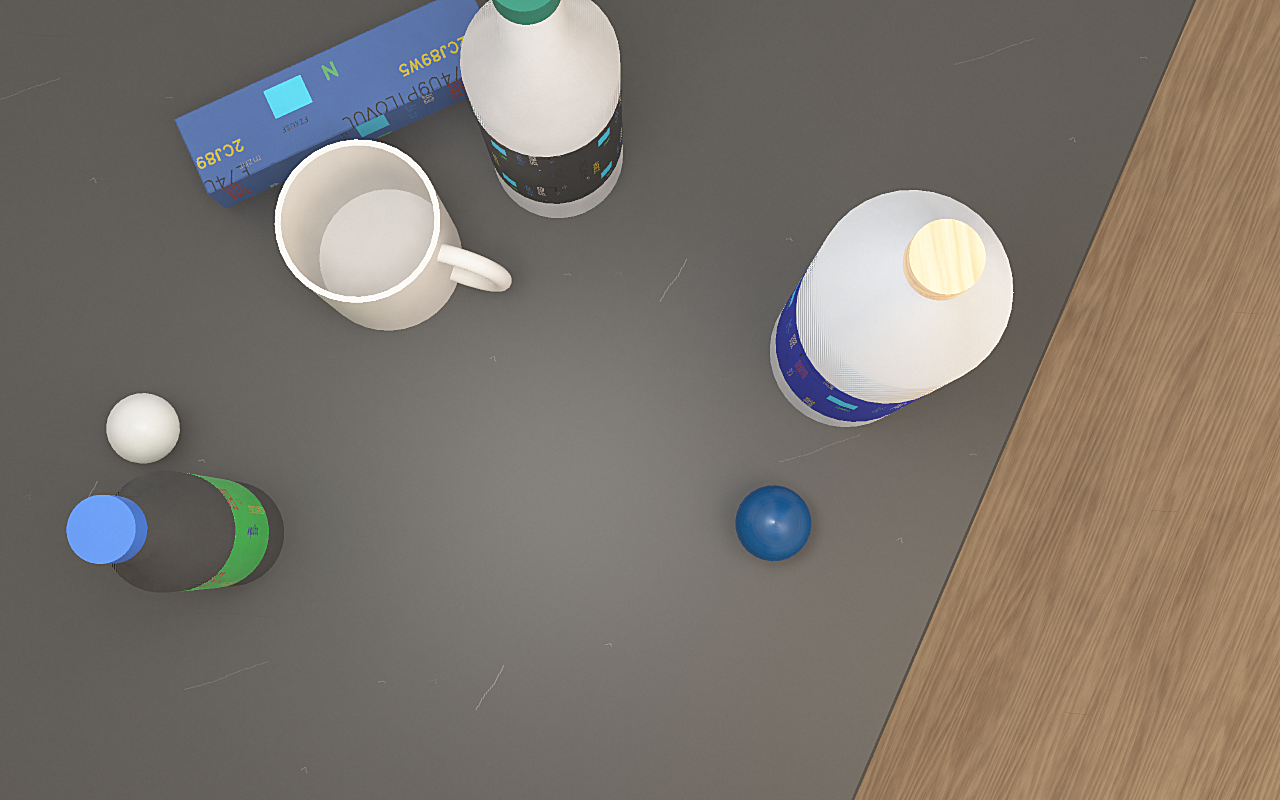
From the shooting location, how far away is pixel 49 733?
36.49 inches

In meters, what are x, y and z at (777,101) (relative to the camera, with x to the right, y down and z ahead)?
(0.081, -0.176, 0.961)

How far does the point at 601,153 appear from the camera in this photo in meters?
0.847

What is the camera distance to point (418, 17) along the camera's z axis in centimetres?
92.3

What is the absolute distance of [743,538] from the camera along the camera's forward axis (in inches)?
35.74

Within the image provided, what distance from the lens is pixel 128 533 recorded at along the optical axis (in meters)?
0.707

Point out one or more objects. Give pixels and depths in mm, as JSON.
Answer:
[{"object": "bottle", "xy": [180, 532], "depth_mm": 766}, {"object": "ball", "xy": [773, 523], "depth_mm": 896}]

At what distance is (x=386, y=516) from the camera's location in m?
0.938

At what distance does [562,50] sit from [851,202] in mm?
285

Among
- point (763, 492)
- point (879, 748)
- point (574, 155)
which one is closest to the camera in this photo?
point (574, 155)

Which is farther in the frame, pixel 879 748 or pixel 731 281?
pixel 879 748

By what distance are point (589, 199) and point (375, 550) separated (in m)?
0.236

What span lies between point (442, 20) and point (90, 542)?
374 millimetres

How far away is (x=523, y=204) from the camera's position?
943 millimetres

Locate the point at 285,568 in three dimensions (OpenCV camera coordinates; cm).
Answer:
(-20.4, 9.7, 93.6)

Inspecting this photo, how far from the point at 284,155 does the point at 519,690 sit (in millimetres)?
331

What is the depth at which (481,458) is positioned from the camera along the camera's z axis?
3.089 feet

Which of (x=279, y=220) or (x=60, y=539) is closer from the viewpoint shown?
(x=279, y=220)
